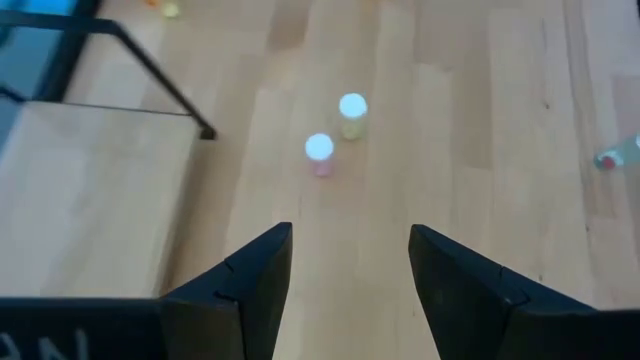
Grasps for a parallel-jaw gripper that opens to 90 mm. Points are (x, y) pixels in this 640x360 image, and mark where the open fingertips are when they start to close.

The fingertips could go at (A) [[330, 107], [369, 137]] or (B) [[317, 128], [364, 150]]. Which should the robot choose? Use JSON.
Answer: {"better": "A", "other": "slips"}

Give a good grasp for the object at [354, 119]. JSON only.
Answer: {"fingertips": [[330, 118], [373, 122]]}

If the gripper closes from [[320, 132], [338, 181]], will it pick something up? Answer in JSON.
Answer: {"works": true}

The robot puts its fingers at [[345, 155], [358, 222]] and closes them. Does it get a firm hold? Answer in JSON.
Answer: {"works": false, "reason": "slips"}

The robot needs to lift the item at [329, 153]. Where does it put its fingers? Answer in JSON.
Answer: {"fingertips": [[299, 161], [342, 156]]}

